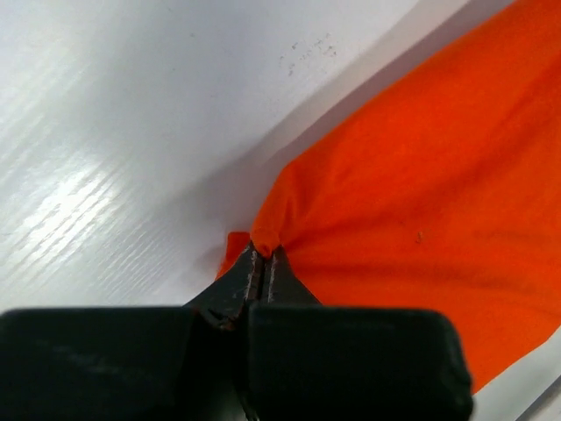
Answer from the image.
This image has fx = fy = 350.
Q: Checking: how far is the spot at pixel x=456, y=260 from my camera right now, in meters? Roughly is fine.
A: Depth: 0.18 meters.
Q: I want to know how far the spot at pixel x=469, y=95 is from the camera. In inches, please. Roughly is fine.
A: Looks like 6 inches.
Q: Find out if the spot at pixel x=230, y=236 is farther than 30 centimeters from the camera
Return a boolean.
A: false
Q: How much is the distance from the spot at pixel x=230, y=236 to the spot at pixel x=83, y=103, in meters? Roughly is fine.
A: 0.09 meters
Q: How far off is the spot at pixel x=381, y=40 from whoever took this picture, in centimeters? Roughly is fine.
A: That's 17 centimeters.
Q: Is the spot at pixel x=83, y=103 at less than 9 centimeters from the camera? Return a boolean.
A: false
